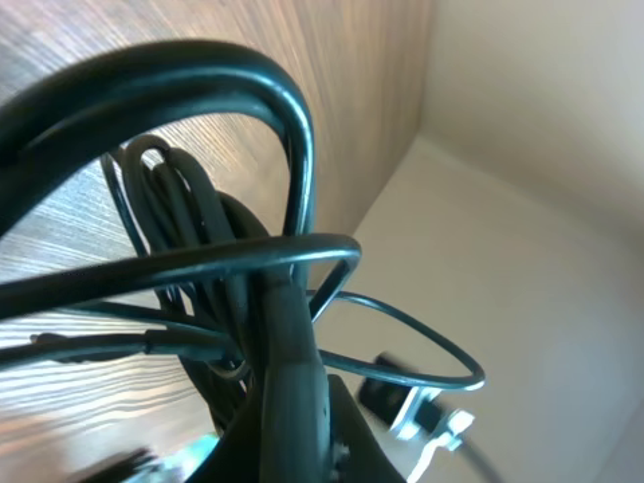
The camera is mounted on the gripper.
<question>Could you figure out which of the point at (x=643, y=306) and the point at (x=397, y=420) is farther away? Reply in plain English.</question>
<answer>The point at (x=643, y=306) sits farther back.</answer>
<question>Compute the depth of the point at (x=81, y=405) in camera coordinates. Use inches. Reply in plain English.</question>
<answer>Maybe 15.0 in.</answer>
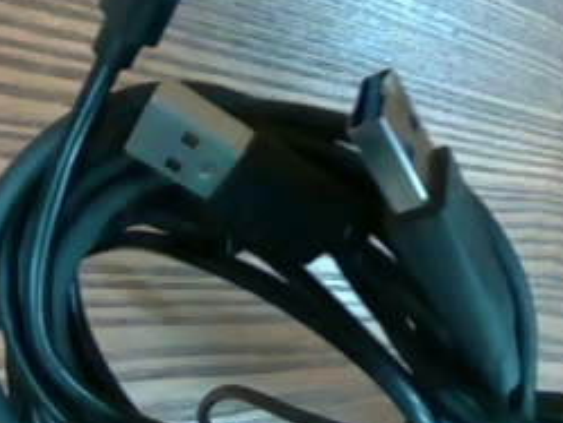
<question>Could you figure out which of the point at (x=16, y=313) and the point at (x=143, y=381) is farther away? Reply in plain English.</question>
<answer>The point at (x=143, y=381) sits farther back.</answer>
<question>Compute the depth of the point at (x=306, y=125) in camera coordinates. Use inches. Reply in plain English.</question>
<answer>Maybe 3.9 in.</answer>
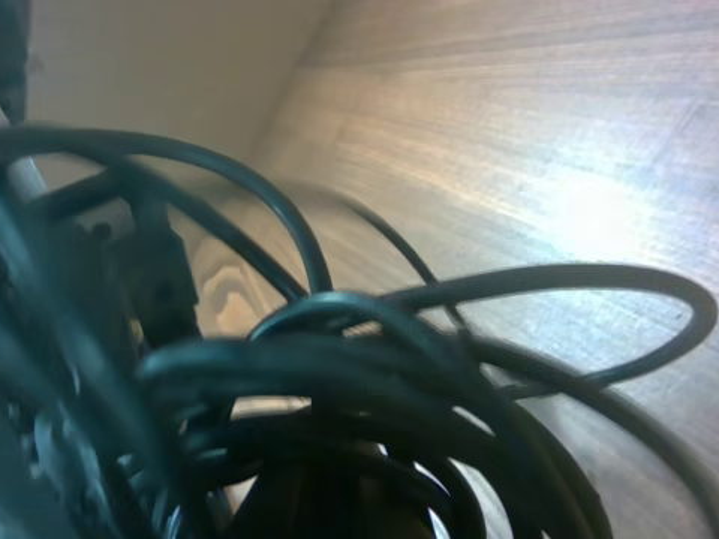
<question>Could you figure out which of the point at (x=513, y=214) and the point at (x=655, y=258) is farther away? Reply in plain English.</question>
<answer>The point at (x=513, y=214) sits farther back.</answer>
<question>Compute the depth of the point at (x=238, y=125) in camera coordinates. Use inches. Reply in plain English.</question>
<answer>Maybe 30.0 in.</answer>
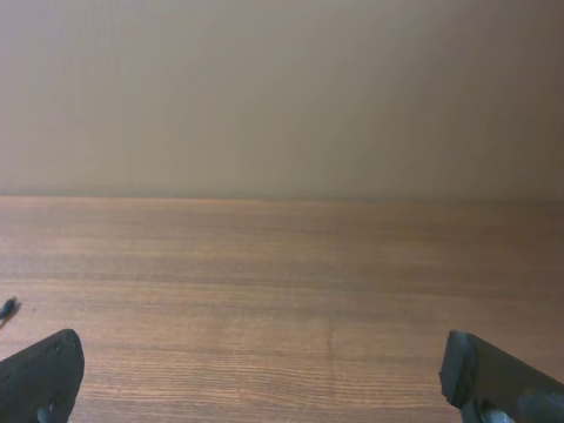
<question>Could you figure out which of the point at (x=273, y=152) and the point at (x=125, y=356) is farther away? Reply in plain English.</question>
<answer>The point at (x=273, y=152) sits farther back.</answer>
<question>Compute the depth of the point at (x=427, y=378) in camera coordinates. Use inches. Reply in plain English.</question>
<answer>Maybe 12.4 in.</answer>
